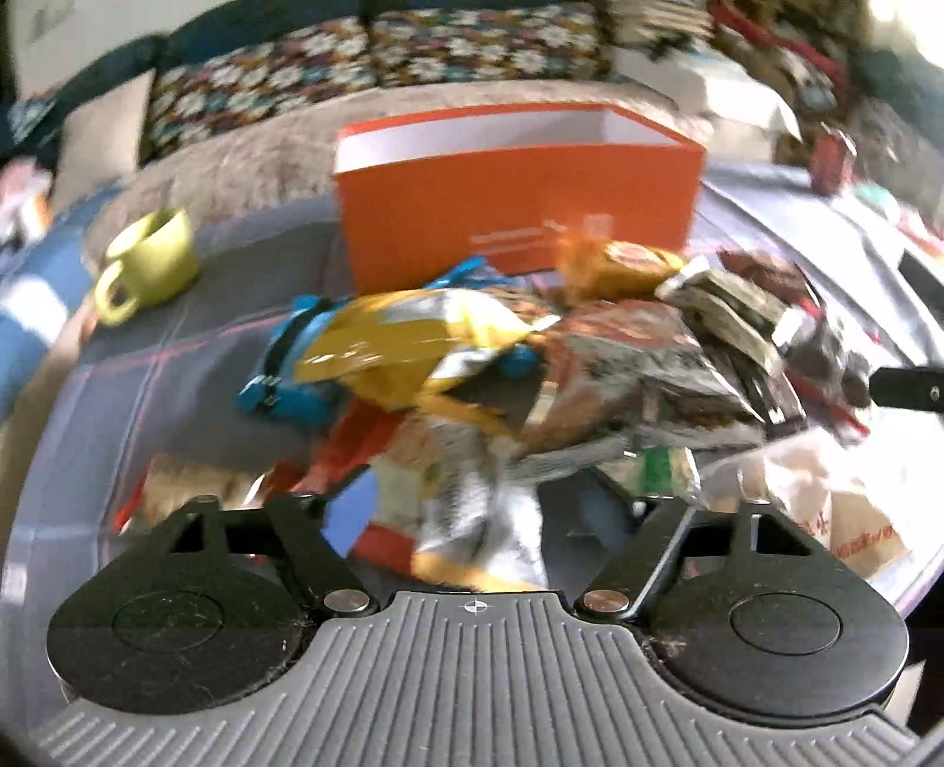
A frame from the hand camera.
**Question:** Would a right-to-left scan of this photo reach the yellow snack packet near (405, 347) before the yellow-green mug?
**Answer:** Yes.

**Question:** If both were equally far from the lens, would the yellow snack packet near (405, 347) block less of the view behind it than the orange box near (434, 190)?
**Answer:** Yes.

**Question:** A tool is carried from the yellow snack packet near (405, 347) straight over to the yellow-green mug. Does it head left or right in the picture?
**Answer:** Left.

